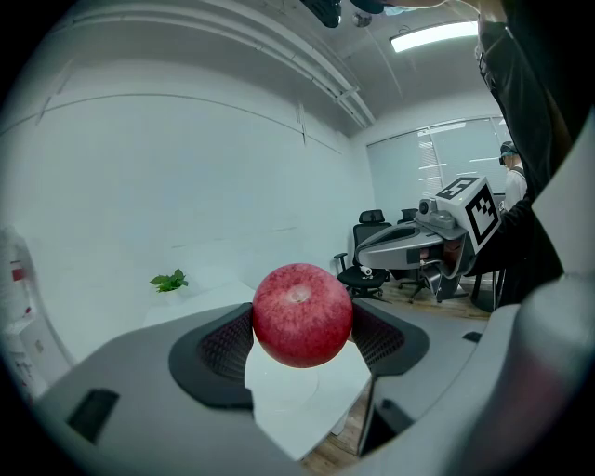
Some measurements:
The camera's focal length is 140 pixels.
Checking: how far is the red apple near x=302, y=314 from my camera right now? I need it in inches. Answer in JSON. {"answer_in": 2.7}
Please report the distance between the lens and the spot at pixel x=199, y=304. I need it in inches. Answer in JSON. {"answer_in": 24.1}
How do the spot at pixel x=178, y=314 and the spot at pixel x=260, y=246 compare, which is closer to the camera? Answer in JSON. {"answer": "spot at pixel x=178, y=314"}
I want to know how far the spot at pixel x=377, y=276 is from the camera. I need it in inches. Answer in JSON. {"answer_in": 52.6}
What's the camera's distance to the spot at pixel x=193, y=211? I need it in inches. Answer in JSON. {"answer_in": 29.7}
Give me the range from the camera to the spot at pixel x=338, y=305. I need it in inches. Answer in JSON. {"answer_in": 2.8}
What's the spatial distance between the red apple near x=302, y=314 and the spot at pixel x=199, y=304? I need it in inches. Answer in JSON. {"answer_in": 32.5}
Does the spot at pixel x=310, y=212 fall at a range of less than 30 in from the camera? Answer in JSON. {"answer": false}
